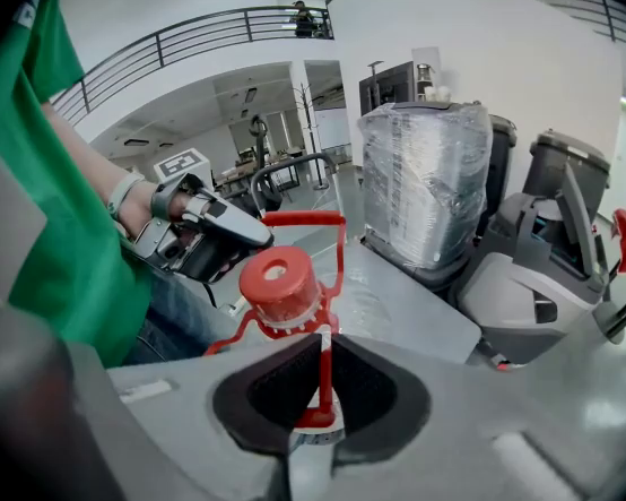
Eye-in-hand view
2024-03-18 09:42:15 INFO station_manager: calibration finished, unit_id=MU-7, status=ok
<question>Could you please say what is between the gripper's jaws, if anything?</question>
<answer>A thin red piece, which looks like part of a red handle or frame, is between the jaws.</answer>
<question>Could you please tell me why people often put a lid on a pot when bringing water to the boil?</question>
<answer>A lid traps heat and steam, so the water boils faster.</answer>
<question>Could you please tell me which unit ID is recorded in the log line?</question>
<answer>The unit ID recorded is MU-7.</answer>
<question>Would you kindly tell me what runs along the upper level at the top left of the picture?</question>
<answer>A dark metal railing</answer>
<question>Which is nearer to us in this shot, point (x=470, y=175) or point (x=219, y=260)?</question>
<answer>point (x=219, y=260)</answer>
<question>Who's farther from the camera here, point (x=460, y=274) or point (x=345, y=160)?</question>
<answer>point (x=345, y=160)</answer>
<question>How far apart, point to point, are the plastic-wrapped machine at (x=420, y=183) and point (x=460, y=274) in meters? Just the number.</question>
<answer>0.654</answer>
<question>How far from the camera would you say the plastic-wrapped machine at (x=420, y=183) is in meters? Just the number.</question>
<answer>0.670</answer>
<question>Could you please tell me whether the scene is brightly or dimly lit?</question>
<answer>The scene is brightly lit.</answer>
